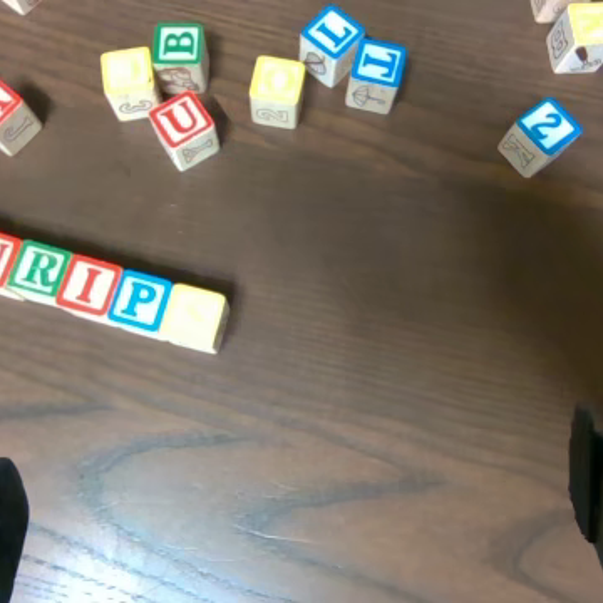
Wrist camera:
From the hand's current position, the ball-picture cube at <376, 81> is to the right.
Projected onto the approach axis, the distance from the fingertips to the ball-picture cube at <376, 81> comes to 28 centimetres.
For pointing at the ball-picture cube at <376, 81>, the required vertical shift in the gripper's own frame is up.
